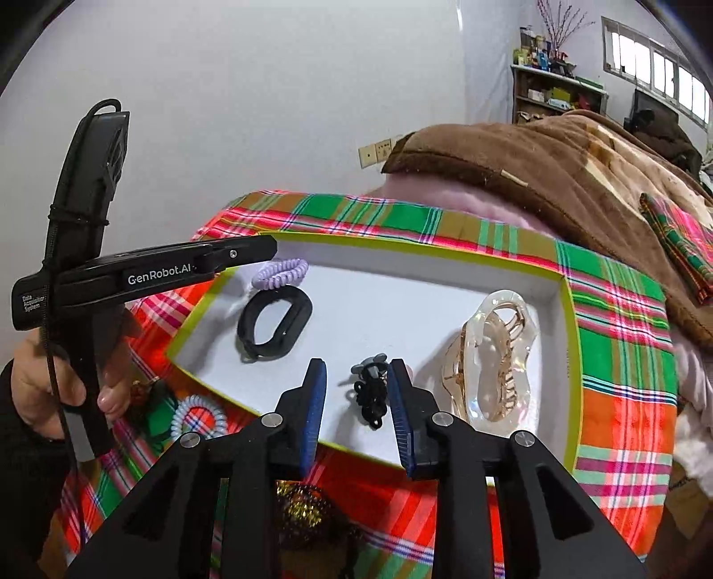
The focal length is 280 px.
> how far away is the spot at (x=304, y=355) from the camera in this shot
Use inches. Leave out the unit.
7.6
> how far away is the spot at (x=309, y=405) from the camera in this shot
Use inches. Leave out the unit.
3.5
> how far away is the spot at (x=379, y=290) from the camera in this shot
Use inches. Leave out the unit.
8.8
